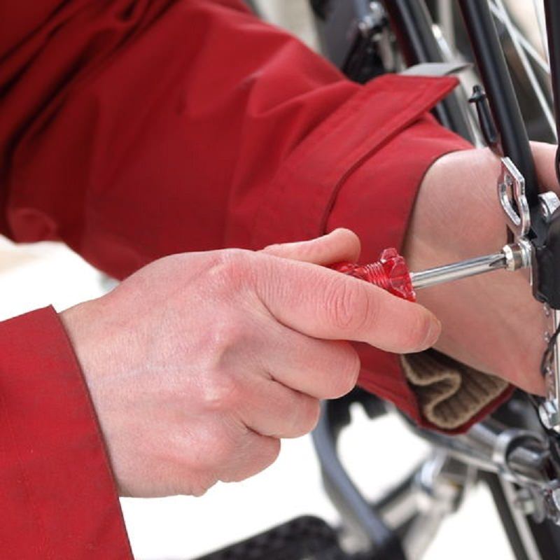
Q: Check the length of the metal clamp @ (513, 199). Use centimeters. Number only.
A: 3.1
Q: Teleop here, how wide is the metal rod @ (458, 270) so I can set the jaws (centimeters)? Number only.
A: 0.6
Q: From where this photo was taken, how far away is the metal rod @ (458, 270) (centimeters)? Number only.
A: 58.4
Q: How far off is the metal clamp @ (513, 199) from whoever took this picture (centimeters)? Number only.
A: 60.3
